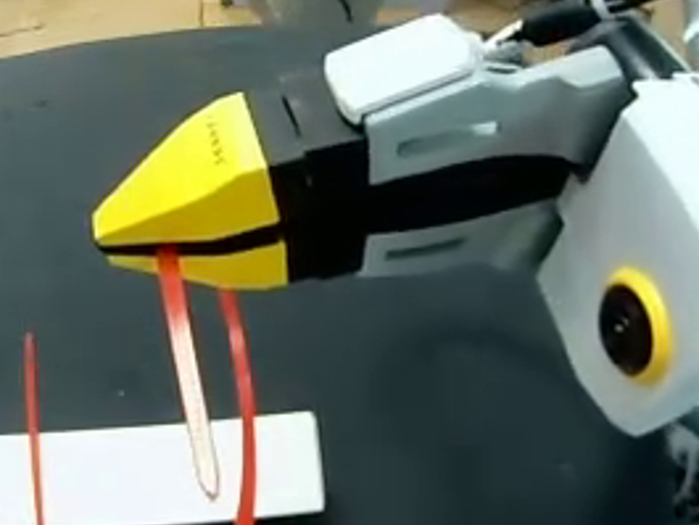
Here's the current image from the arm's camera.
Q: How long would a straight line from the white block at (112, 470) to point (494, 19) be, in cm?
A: 217.0 centimetres
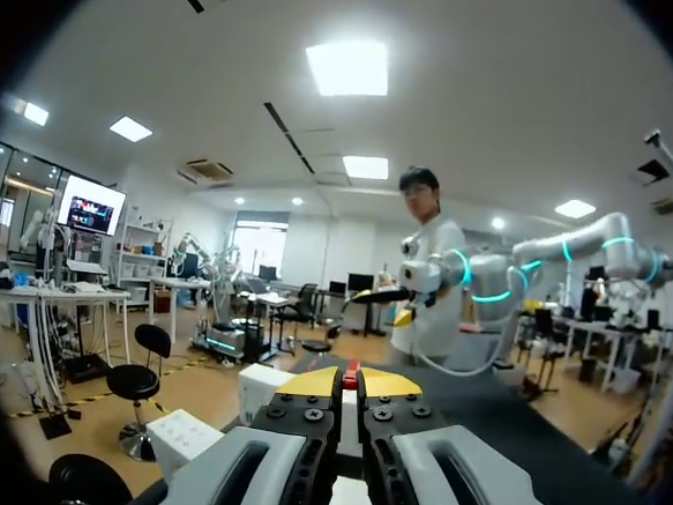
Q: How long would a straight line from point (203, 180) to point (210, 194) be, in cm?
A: 76.9 centimetres
